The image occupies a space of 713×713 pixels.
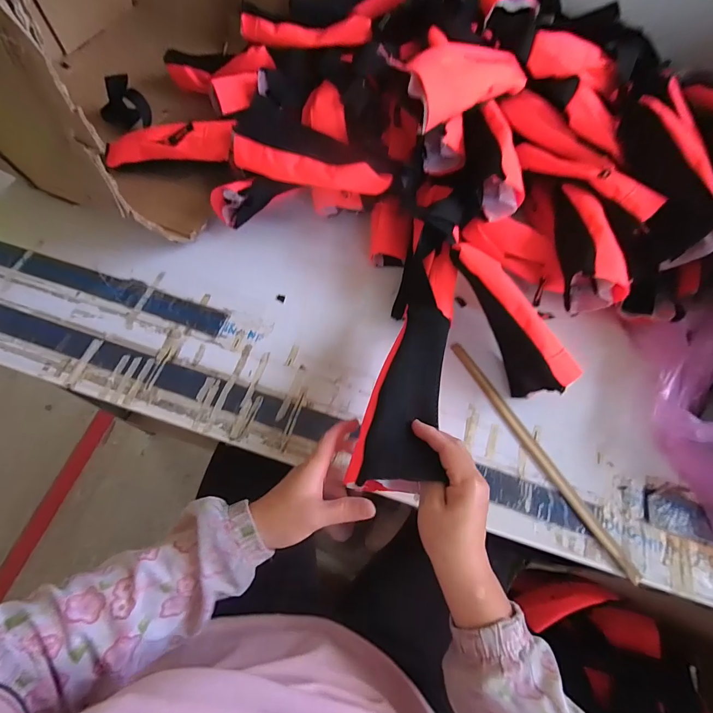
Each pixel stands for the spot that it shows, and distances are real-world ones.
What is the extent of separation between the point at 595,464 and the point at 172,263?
661 millimetres

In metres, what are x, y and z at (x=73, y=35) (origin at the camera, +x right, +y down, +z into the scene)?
(-0.586, -0.665, 0.781)

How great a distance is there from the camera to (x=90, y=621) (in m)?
0.284

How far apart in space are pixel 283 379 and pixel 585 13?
809 millimetres

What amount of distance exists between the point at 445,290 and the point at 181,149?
1.505ft

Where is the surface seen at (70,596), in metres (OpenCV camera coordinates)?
(-0.220, 0.185, 0.290)

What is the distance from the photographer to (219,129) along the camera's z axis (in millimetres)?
582

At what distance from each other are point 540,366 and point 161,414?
19.06 inches

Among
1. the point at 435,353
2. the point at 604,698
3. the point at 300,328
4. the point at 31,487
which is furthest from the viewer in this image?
the point at 31,487

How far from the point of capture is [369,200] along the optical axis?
611 mm

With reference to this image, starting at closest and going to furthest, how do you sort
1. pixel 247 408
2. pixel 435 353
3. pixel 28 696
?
pixel 28 696 → pixel 435 353 → pixel 247 408

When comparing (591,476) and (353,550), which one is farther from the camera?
(353,550)

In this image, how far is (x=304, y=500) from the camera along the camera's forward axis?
355 millimetres

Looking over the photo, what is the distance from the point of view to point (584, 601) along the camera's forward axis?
2.441 feet

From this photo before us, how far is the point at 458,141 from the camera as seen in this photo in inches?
20.80

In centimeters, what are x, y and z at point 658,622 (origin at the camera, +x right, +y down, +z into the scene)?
(62.7, 55.2, 78.4)

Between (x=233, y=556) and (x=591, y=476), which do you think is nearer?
(x=233, y=556)

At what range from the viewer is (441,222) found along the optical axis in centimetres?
51.9

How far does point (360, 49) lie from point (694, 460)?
0.708 metres

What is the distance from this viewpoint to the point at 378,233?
57.8 centimetres

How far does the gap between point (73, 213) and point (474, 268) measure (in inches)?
23.97

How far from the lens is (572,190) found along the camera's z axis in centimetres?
53.8
